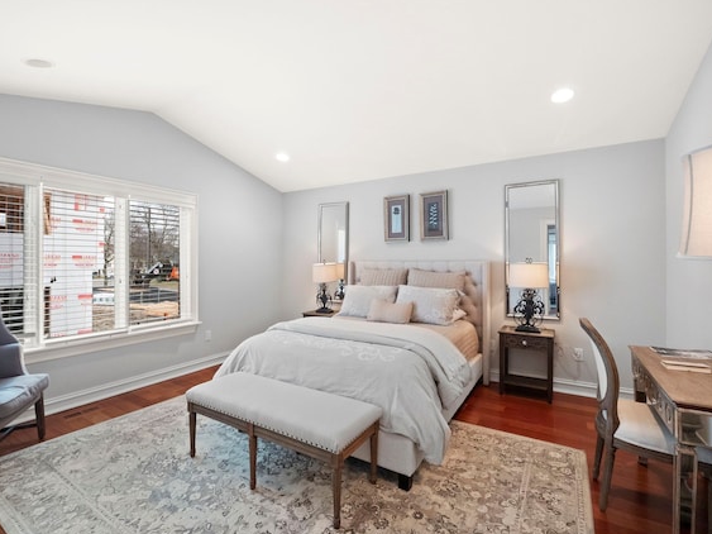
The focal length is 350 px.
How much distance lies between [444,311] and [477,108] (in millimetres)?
1831

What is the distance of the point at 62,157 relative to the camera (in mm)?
2967

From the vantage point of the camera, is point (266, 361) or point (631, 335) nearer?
point (266, 361)

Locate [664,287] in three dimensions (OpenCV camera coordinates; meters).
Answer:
(2.64, 0.17, 3.15)

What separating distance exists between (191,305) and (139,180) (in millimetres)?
1482

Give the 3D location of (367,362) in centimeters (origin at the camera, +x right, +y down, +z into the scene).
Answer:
(7, 60, 226)

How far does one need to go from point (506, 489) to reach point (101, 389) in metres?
3.44

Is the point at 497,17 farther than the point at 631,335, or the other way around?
the point at 631,335

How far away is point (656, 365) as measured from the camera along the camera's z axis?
1.93 meters

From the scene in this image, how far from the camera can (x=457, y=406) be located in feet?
9.12

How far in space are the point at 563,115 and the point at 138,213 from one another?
13.5 feet

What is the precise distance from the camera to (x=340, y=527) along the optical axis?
1745 millimetres

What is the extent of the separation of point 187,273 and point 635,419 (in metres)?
4.10

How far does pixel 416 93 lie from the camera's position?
114 inches

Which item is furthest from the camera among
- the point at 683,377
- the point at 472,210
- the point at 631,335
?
the point at 472,210

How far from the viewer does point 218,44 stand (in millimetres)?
2370

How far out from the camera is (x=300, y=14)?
2.10 metres

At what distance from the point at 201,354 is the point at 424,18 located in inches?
158

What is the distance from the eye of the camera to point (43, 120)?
284cm

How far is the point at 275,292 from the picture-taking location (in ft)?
17.3

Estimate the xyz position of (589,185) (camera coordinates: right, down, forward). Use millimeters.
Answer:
(2206, -778, 3415)

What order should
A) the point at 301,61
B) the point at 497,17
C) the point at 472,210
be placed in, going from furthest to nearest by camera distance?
the point at 472,210, the point at 301,61, the point at 497,17

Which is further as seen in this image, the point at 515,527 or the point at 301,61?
the point at 301,61
